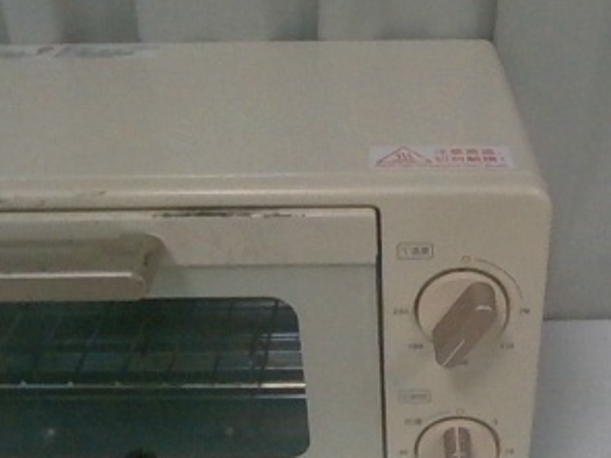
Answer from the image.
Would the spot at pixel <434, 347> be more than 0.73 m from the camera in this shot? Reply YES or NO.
NO
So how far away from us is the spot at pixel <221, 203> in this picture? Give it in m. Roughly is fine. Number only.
0.30
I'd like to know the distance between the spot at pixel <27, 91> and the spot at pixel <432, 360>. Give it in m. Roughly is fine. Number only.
0.24
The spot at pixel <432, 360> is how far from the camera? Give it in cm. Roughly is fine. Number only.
33
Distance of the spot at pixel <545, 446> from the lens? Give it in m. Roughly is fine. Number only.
0.46
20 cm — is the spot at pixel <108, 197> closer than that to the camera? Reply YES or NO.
NO
